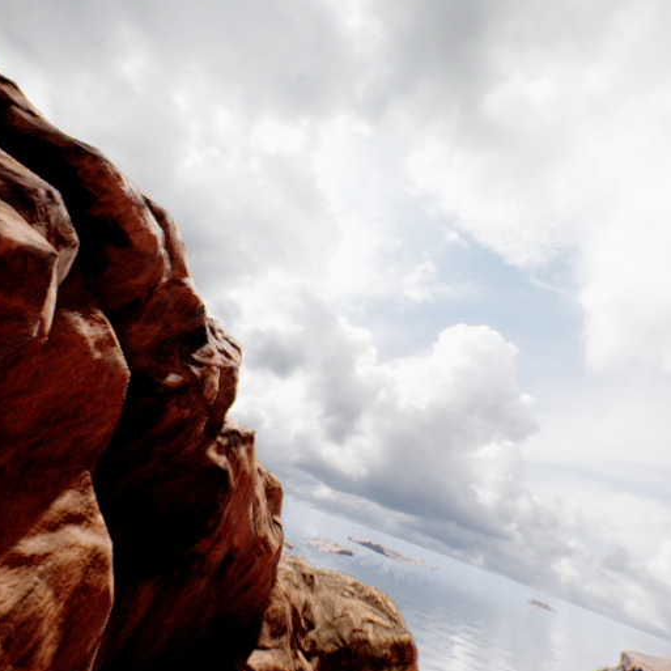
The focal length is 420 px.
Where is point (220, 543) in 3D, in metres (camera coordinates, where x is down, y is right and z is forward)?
(5.91, -3.26, 11.95)

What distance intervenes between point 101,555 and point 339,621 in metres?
14.8

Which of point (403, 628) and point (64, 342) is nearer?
point (64, 342)

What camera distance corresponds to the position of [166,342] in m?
10.7

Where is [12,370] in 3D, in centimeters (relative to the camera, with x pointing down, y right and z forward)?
(42, -386, 506)

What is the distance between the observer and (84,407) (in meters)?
6.51

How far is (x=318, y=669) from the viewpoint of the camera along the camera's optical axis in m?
15.3

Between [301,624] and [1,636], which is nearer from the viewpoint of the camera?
[1,636]

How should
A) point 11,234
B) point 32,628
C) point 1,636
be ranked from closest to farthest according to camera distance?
point 11,234 < point 1,636 < point 32,628

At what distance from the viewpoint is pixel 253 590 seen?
46.6 feet

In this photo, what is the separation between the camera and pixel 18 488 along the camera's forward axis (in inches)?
222

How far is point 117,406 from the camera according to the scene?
23.3 ft

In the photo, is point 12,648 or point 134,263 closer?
point 12,648

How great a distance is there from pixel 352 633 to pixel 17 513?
621 inches

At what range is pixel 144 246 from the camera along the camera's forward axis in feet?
26.0

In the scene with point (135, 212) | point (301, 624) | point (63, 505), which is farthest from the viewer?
point (301, 624)

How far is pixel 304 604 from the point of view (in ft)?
56.8

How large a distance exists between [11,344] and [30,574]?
3.06 metres

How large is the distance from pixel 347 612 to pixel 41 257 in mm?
19536

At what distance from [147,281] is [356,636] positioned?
16311mm

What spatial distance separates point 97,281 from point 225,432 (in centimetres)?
646

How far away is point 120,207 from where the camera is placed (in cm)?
732

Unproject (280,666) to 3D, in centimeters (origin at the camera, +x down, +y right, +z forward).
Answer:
(999, -164, 1266)
